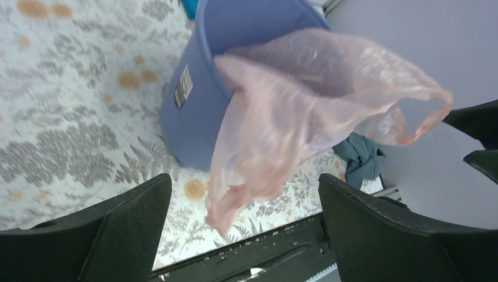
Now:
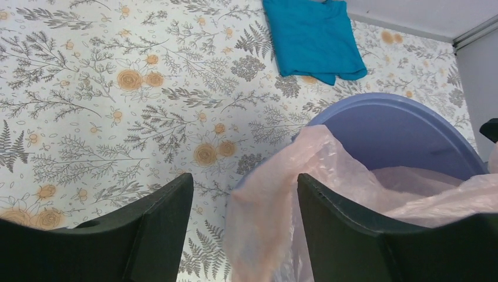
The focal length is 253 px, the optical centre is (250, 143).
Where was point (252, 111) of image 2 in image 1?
[167, 47]
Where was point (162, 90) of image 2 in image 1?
[73, 22]
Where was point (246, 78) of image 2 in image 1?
[158, 19]
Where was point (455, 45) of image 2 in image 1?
[324, 10]
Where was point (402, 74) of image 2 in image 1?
hidden
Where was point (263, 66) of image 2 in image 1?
[172, 10]
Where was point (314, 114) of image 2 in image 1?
hidden
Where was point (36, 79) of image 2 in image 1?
out of view
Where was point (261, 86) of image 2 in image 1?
[172, 27]
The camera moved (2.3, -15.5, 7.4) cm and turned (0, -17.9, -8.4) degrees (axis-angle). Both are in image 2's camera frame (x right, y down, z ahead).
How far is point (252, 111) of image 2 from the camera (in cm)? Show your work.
In image 1: (167, 47)
Lens distortion: small
With the camera's turn undone = (167, 47) rotated by (0, 17.9, 8.4) degrees = (263, 46)
Parallax in y = 46 − 111 = -65 px
Pixels from centre = 46 − 143 = -97 px
Depth = (focal length × move down − pixels from centre × move ahead) ÷ parallax = (253 × (-15.5) − (-97) × 7.4) ÷ (-65) = (-3921.5 − (-717.8)) ÷ (-65) = -3203.7 ÷ (-65) = 49.3 cm
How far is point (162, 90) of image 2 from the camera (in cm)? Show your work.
In image 1: (73, 22)
Lens distortion: small
With the camera's turn undone = (73, 22) rotated by (0, 17.9, 8.4) degrees = (188, 22)
Parallax in y = 22 − 90 = -68 px
Pixels from centre = 22 − 143 = -121 px
Depth = (focal length × move down − pixels from centre × move ahead) ÷ parallax = (253 × (-15.5) − (-121) × 7.4) ÷ (-68) = (-3921.5 − (-895.4)) ÷ (-68) = -3026.1 ÷ (-68) = 44.5 cm
